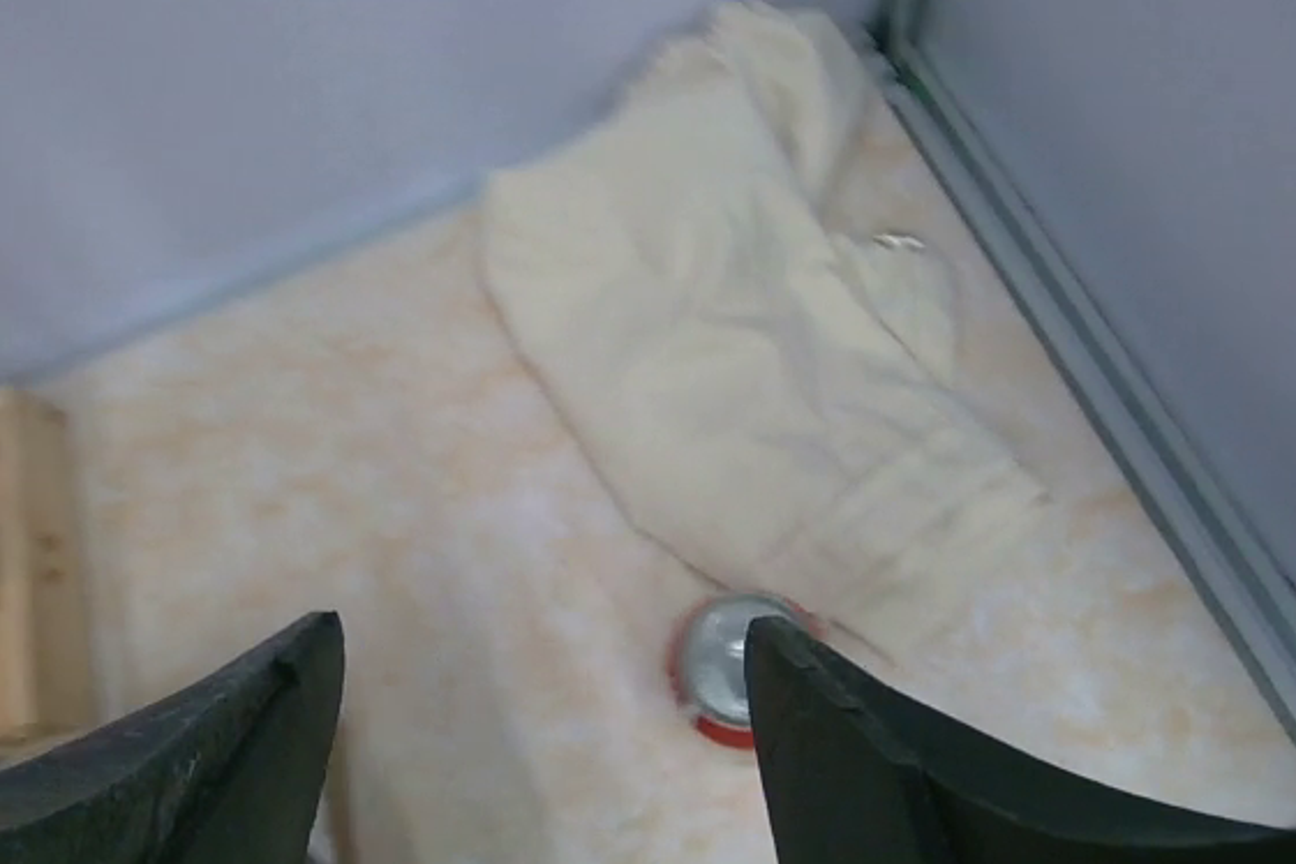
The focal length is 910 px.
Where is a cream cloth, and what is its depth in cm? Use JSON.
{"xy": [745, 361], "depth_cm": 47.0}
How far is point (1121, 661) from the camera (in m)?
0.43
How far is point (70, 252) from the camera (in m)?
0.58
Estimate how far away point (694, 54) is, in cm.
54.9
